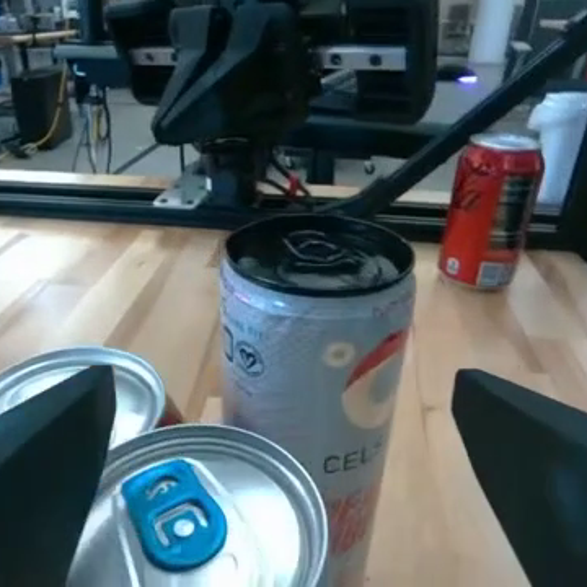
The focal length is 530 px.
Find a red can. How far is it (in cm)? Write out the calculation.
Location: (499, 163)
Opposite edges: (452, 202), (528, 217)
Apparent span = sqrt((528 - 452)^2 + (217 - 202)^2) = 77 px
Real span ≈ 6.0 cm
Depth = focal length * real span / apparent span = 530 * 6.0 / 77 = 41.3 cm
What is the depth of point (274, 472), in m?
0.126
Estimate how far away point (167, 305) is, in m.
0.438
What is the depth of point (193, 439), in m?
0.131
